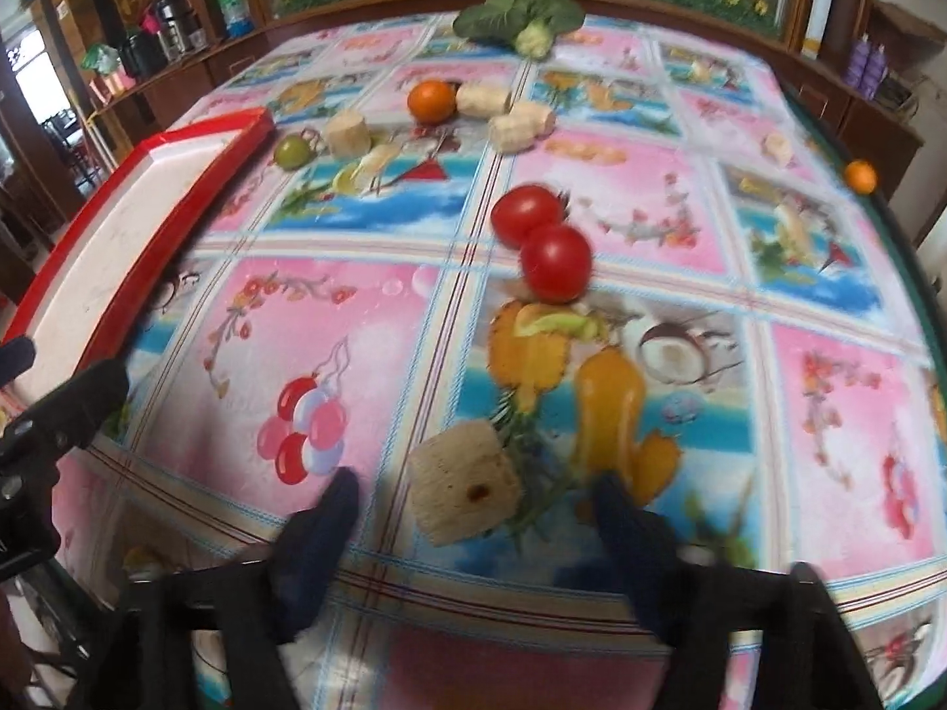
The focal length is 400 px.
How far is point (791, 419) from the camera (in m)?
0.132
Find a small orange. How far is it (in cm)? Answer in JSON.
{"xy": [433, 99], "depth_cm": 22.7}
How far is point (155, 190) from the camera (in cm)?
26.2
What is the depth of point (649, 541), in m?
0.076
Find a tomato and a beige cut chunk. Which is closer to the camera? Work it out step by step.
Tomato: at (557, 253), depth ≈ 14.9 cm
Beige cut chunk: at (466, 486), depth ≈ 10.0 cm
Depths: 10.0 < 14.9
Closer: beige cut chunk
